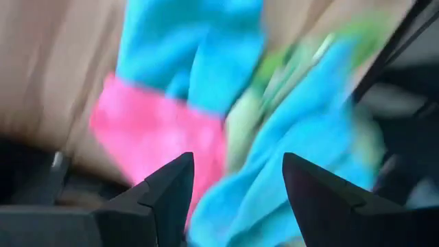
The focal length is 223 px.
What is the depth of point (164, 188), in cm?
6.8
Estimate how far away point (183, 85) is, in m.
0.219
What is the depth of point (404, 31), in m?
0.297
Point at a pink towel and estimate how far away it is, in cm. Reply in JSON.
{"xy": [160, 134], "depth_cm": 21.3}
